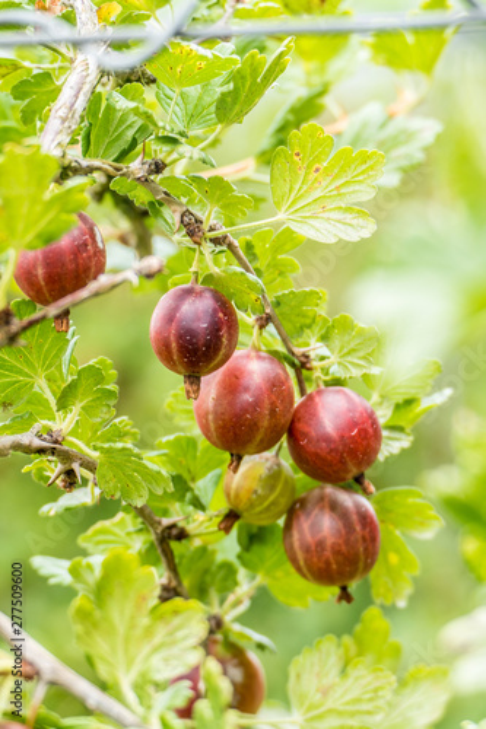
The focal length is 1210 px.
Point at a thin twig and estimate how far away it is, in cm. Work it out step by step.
Position in the image: (270, 312)
Edges: (226, 234), (305, 394)
Span in pixels = √((305 - 226)² + (394 - 234)²) = 178 px
Actual span ≈ 3.4 cm
Distance from the camera = focal length · actual span / span in pixels = 1210 · 3.4 / 178 = 23.1 cm
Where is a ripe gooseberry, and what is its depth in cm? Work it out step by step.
Position in the image: (332, 537)
Edges: (317, 487), (351, 601)
Span in pixels = √((351 - 317)² + (601 - 487)²) = 119 px
Actual span ≈ 2.4 cm
Distance from the camera = focal length · actual span / span in pixels = 1210 · 2.4 / 119 = 24.4 cm
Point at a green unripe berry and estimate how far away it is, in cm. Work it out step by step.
Position in the image: (260, 489)
Edges: (240, 515), (282, 461)
Span in pixels = √((282 - 240)² + (515 - 461)²) = 68 px
Actual span ≈ 1.4 cm
Distance from the camera = focal length · actual span / span in pixels = 1210 · 1.4 / 68 = 24.9 cm
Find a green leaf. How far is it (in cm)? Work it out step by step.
Position in the image: (136, 627)
Edges: (98, 578), (175, 675)
Span in pixels = √((175 - 98)² + (675 - 578)²) = 124 px
Actual span ≈ 2.1 cm
Distance from the camera = focal length · actual span / span in pixels = 1210 · 2.1 / 124 = 20.5 cm
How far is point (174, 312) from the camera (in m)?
0.227
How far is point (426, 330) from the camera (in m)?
0.151
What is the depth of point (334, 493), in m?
0.253
